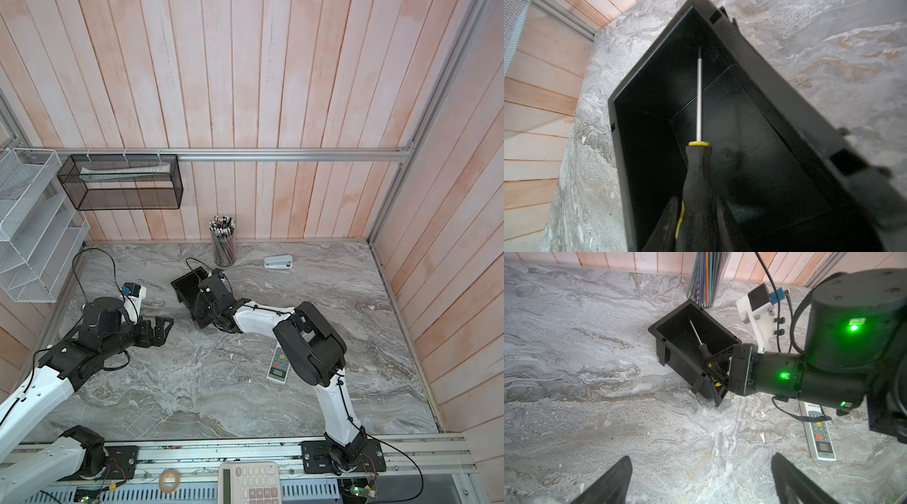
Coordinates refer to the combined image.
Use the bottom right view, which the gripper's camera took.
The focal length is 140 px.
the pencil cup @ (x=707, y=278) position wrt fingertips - 1.7 cm right, then 14.2 cm up, then 35.7 cm forward
